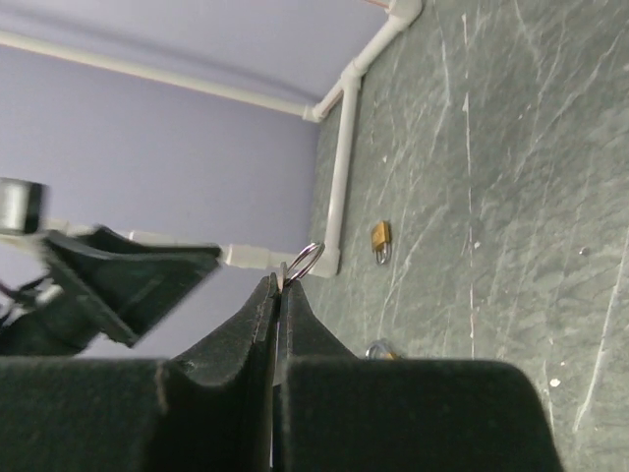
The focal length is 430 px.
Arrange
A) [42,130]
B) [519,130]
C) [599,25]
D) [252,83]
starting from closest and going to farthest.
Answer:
[599,25]
[519,130]
[42,130]
[252,83]

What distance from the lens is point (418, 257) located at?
1.655 feet

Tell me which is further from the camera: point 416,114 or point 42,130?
point 42,130

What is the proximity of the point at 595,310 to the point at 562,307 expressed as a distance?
2.5 cm

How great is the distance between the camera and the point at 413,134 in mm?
571

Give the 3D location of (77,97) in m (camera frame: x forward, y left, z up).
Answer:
(0.825, 0.474, 0.275)

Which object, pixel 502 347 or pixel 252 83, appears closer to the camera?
pixel 502 347

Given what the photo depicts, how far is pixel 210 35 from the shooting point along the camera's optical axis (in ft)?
2.666

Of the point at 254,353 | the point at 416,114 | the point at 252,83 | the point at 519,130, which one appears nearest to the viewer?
the point at 254,353

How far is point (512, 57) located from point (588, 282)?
0.770 feet

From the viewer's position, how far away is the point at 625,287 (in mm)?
275

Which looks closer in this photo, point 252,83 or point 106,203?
point 106,203

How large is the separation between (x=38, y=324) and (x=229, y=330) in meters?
0.300

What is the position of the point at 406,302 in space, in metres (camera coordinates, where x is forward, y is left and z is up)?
(0.508, -0.108, -0.078)

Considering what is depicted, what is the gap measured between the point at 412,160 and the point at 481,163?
14.0 centimetres

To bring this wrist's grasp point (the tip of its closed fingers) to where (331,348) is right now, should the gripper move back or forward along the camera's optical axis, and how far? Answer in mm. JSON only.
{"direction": "back", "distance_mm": 63}

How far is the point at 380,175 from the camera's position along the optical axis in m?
0.638

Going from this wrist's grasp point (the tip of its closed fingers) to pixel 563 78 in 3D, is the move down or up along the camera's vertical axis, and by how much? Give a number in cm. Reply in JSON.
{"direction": "up", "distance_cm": 14.6}

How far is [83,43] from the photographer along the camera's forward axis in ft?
2.730

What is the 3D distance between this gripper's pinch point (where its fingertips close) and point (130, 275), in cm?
19.7

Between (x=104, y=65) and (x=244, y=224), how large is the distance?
0.420 meters

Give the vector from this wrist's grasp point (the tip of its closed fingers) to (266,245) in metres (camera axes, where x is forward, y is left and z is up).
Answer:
(0.748, 0.090, -0.002)

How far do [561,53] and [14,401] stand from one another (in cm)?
43.1

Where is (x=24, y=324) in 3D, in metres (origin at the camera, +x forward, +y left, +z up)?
(0.320, 0.226, -0.068)

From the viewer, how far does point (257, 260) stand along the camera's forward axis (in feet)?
2.191

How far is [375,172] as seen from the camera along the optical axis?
65.5cm

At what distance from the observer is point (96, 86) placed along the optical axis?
84.4 centimetres
